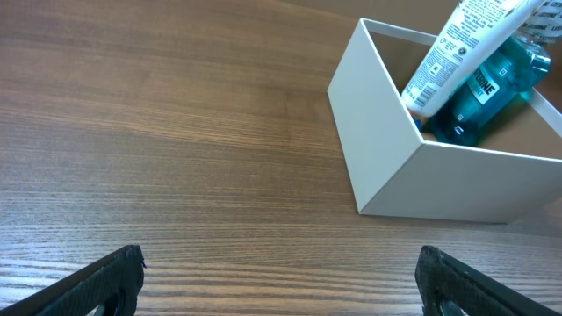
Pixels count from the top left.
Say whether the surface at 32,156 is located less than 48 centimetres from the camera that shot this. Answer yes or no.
yes
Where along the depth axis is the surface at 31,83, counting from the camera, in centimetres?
27.6 centimetres
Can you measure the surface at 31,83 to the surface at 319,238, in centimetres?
31.3 centimetres
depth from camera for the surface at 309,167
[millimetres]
293 millimetres
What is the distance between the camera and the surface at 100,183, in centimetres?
22.9 centimetres
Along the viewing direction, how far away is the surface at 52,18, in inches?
13.7 inches
